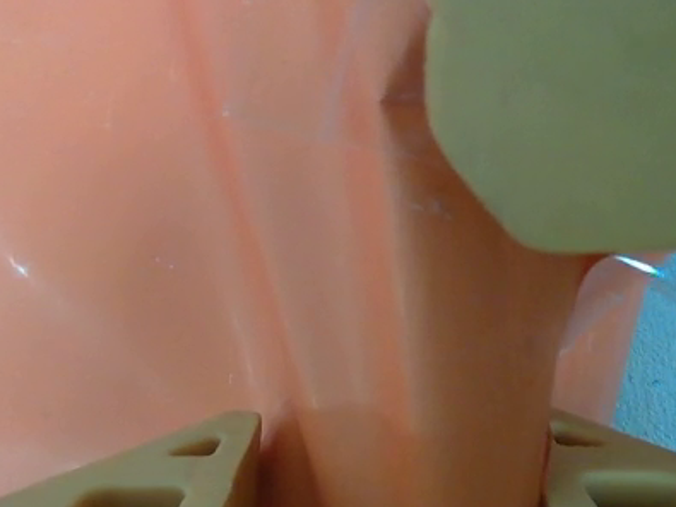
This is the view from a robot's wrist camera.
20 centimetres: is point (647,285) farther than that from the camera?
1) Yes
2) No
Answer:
2
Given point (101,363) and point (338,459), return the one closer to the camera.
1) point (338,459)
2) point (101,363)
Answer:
1
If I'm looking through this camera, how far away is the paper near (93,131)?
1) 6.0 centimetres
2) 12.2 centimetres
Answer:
2
